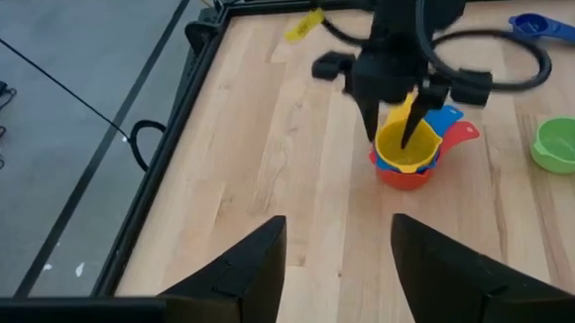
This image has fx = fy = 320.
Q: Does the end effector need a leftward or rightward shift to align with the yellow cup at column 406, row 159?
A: Right
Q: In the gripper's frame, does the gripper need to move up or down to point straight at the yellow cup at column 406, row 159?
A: Down
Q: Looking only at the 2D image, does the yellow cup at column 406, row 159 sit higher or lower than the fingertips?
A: Higher
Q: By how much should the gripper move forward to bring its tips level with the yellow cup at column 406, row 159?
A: ~315 mm
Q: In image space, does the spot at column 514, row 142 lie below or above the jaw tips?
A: Above
